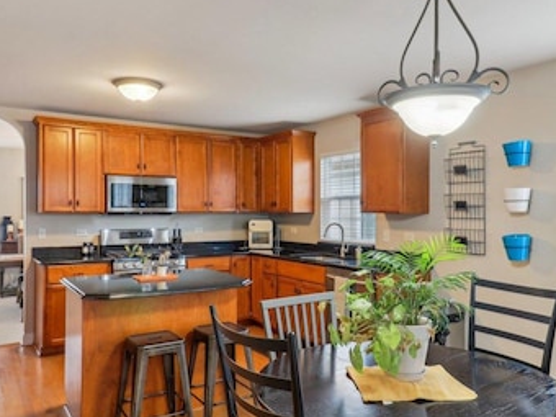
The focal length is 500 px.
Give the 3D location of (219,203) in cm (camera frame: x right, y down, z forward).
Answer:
(-71, -5, 615)

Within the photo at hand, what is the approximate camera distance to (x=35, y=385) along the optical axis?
13.0ft

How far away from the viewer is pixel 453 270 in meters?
4.03

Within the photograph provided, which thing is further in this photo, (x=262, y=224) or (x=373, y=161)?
(x=262, y=224)

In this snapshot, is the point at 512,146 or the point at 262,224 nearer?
the point at 512,146

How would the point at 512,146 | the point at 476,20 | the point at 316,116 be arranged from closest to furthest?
the point at 476,20 → the point at 512,146 → the point at 316,116

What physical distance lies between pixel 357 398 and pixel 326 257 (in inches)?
149

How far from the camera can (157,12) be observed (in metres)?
2.72

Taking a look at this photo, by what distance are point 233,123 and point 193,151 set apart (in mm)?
562

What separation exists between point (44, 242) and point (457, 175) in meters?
4.12

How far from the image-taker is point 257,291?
6017 millimetres

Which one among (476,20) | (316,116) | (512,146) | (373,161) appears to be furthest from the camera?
(316,116)

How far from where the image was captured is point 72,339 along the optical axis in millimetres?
3318

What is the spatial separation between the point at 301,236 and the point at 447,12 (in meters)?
3.94

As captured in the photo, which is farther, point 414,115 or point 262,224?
point 262,224

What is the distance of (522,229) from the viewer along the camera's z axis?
362 cm

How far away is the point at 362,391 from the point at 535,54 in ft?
8.77

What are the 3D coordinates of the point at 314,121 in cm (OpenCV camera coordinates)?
(43, -101, 592)

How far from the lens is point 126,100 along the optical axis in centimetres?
473

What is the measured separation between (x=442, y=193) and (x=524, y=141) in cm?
87

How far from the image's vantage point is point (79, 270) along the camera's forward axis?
16.1 ft

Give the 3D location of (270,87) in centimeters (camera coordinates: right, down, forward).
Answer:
(-6, -102, 429)

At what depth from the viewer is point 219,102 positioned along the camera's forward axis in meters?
4.81
